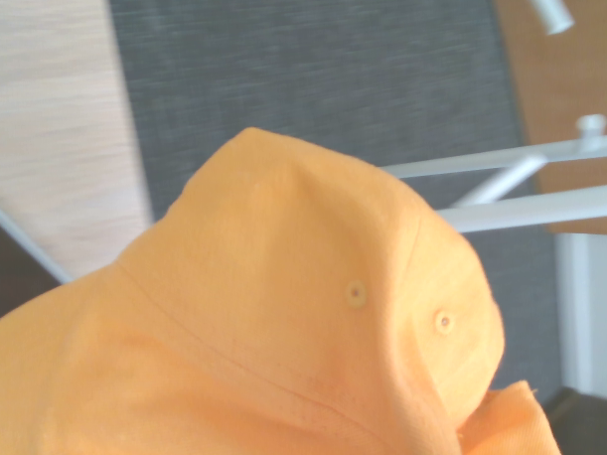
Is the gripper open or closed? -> It's not possible to tell, because the gripper's jaws can't be seen.
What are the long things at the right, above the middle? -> White rods or tubes
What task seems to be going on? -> Handling an orange cap
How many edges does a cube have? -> A cube has 12 edges.
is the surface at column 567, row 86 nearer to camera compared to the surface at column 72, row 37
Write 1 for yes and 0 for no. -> 0
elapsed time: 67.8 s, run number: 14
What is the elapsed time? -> The elapsed time is 67.8 s.
